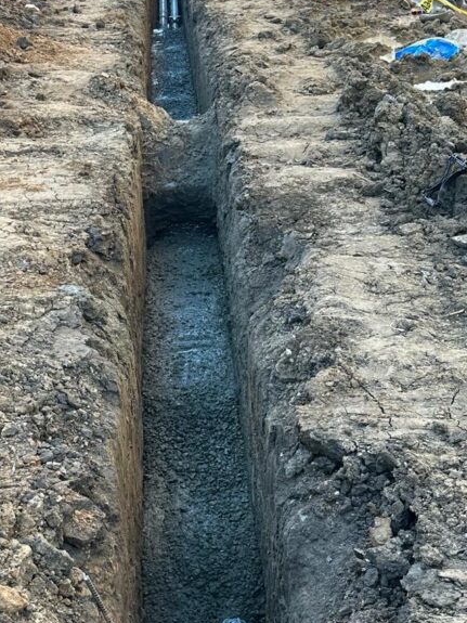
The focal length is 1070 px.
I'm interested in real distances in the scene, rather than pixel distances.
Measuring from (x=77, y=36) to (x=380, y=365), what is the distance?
786 cm

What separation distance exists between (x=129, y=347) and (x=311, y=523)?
2.21 m

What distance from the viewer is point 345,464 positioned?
443cm

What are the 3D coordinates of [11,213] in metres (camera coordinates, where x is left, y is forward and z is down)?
(1.47, 7.04, -0.65)

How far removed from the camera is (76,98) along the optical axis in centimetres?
964

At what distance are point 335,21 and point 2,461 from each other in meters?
8.34

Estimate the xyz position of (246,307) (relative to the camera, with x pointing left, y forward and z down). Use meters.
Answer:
(-0.08, 6.79, -0.03)

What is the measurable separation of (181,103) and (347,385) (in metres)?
8.91

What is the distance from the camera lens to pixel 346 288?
5.94m

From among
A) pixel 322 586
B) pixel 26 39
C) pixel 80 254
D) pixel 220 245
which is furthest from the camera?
pixel 26 39

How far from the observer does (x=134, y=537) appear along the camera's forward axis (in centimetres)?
541

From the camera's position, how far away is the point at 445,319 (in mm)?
5582

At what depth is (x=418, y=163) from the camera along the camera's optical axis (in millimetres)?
7229

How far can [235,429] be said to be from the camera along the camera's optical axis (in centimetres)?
694

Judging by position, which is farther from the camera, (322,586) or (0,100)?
(0,100)

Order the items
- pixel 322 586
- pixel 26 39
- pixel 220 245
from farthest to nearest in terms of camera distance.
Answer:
pixel 26 39
pixel 220 245
pixel 322 586

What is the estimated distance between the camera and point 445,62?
9908mm

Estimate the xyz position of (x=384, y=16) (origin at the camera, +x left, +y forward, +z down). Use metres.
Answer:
(-1.65, 11.98, -3.24)

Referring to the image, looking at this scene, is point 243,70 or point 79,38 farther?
point 79,38

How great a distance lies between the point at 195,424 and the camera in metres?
7.00

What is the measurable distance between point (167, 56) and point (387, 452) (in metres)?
11.9

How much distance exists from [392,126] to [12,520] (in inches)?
187

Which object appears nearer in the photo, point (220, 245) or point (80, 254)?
point (80, 254)
